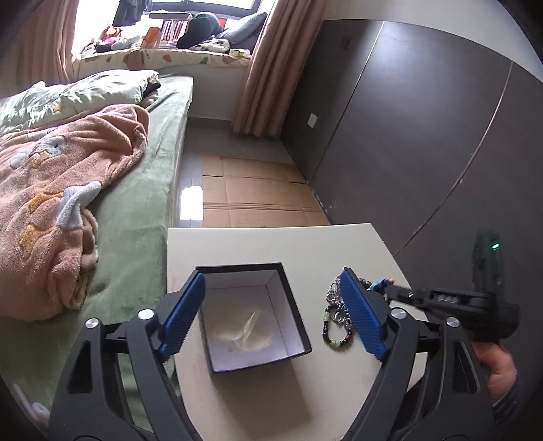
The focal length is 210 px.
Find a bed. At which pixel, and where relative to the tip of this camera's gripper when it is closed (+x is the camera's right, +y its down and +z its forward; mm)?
(143, 210), offset (-225, -46, 185)

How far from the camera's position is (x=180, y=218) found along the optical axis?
0.896 m

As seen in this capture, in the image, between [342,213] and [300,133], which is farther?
[300,133]

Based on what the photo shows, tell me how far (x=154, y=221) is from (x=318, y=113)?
130.7 cm

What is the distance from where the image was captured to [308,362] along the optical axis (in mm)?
221

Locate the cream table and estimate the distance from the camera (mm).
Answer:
[271,244], 350 mm

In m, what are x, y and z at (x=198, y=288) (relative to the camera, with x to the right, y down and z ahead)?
(-0.038, 0.037, 0.099)

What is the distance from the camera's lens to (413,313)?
308mm

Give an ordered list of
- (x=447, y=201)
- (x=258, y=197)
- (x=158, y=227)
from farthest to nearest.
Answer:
(x=258, y=197) → (x=447, y=201) → (x=158, y=227)

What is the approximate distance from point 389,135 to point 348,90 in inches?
17.08

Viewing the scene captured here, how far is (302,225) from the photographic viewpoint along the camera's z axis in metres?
1.098

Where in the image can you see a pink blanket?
(51, 203)

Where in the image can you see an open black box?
(257, 316)

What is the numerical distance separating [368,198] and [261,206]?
551mm

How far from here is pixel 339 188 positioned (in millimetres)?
1116

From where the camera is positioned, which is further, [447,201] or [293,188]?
[293,188]

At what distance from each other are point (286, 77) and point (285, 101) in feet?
0.715

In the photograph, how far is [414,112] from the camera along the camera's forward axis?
630mm

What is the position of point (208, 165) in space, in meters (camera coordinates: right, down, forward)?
(-0.398, -0.325, 1.243)

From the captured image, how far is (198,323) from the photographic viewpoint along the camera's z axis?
0.724ft

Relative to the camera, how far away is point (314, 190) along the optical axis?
1.340 meters
